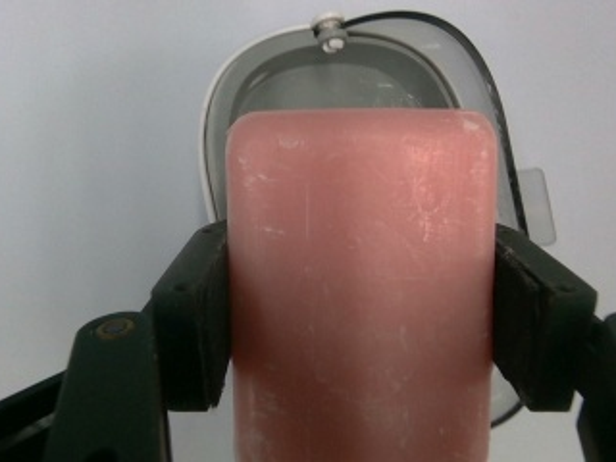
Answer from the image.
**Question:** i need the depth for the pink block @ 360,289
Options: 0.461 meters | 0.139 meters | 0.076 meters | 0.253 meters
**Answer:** 0.076 meters

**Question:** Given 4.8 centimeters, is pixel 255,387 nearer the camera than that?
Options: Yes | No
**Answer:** No

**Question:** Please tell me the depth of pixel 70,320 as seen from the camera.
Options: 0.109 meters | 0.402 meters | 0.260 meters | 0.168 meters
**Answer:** 0.168 meters

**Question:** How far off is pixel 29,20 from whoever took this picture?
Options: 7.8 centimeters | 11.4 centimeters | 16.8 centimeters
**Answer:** 16.8 centimeters

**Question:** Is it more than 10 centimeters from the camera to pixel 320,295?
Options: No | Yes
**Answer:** No

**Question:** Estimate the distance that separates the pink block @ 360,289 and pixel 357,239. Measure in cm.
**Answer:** 0.9 centimeters

